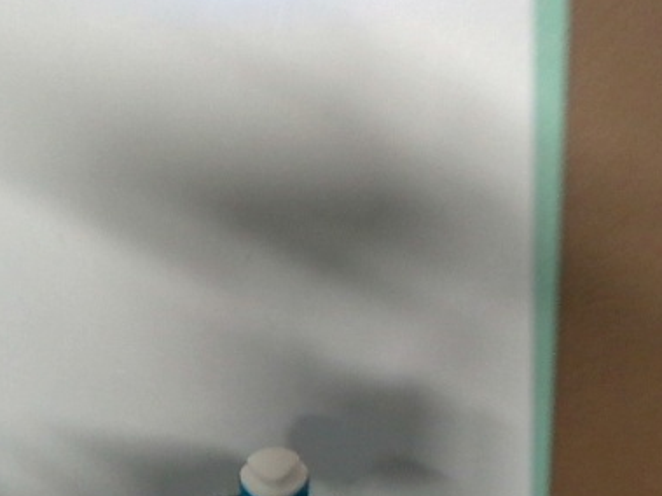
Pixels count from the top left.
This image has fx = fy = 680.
From where this photo was taken, how far away is the spot at pixel x=591, y=364? Round it. 19 centimeters
From where this photo was taken, how far away is the spot at pixel x=343, y=374? Round it. 19 centimeters
From where this photo was taken, how far away is the spot at pixel x=467, y=25? Round it. 17 centimeters
From where this photo was taken, how far away is the spot at pixel x=18, y=365? Round it. 19 centimeters
From where this photo was taken, how far away is the spot at pixel x=42, y=156? Round it. 18 centimeters
